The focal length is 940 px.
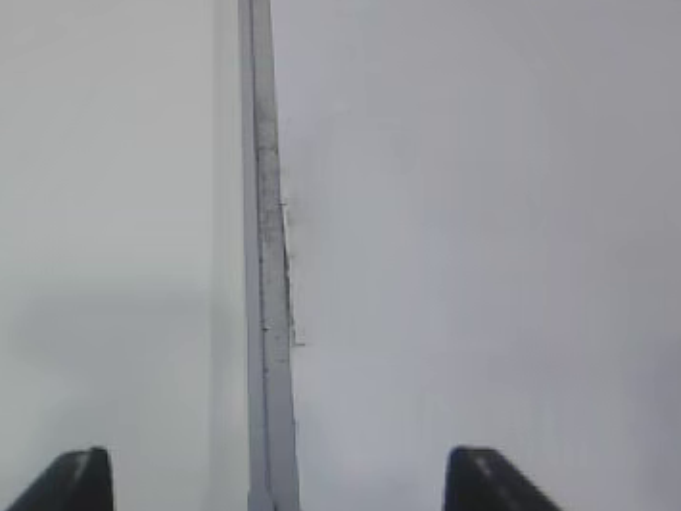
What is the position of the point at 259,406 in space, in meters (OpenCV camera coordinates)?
(-0.032, 0.059, 0.367)

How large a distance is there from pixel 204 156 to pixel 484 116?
139mm

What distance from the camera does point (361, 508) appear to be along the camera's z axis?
1.109 ft

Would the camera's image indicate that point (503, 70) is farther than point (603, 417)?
Yes

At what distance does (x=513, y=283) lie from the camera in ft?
1.33

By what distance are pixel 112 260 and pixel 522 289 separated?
0.592ft

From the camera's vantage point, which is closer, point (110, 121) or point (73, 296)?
point (73, 296)

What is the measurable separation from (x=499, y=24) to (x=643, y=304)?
19.3cm

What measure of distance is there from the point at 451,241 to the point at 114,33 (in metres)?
0.24

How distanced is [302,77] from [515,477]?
40.6 cm

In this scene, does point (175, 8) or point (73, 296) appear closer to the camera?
point (73, 296)

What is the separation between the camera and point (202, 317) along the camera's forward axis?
1.310 feet

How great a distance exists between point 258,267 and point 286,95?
116 mm

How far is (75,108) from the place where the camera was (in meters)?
0.49

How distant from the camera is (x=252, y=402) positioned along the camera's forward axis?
0.37m

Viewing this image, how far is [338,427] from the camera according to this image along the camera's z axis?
14.16 inches

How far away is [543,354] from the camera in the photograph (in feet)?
1.25

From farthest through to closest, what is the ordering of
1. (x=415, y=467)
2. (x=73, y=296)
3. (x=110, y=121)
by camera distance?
(x=110, y=121) → (x=73, y=296) → (x=415, y=467)

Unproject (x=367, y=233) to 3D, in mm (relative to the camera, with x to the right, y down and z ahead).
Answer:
(12, -10, 423)

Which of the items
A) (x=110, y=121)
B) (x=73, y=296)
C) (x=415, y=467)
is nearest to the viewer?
(x=415, y=467)

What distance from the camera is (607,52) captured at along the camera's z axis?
1.652 ft

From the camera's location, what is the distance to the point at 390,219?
429 mm

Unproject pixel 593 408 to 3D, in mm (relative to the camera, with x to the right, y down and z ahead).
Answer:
(95, 58, 366)
